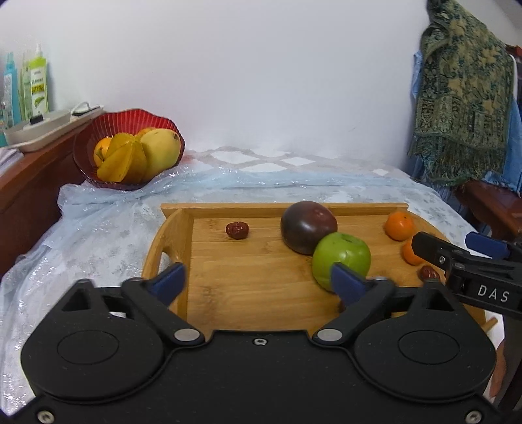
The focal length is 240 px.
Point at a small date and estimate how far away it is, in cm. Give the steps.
Position in the image: (237, 230)
Opposite edges: (225, 230), (249, 230)
Apparent size = 249 − 225 = 24 px
Real size ≈ 2.7 cm
Distance = focal length × real size ÷ apparent size = 240 × 2.7 ÷ 24 = 27.0 cm
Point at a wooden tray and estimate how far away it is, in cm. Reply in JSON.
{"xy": [183, 212], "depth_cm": 29.3}
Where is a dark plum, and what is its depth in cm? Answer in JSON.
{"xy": [308, 227], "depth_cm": 25.0}
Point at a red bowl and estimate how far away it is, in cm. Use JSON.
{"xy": [98, 137], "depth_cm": 38.4}
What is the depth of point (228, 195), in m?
0.38
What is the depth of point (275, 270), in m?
0.25
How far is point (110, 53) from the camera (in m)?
0.45
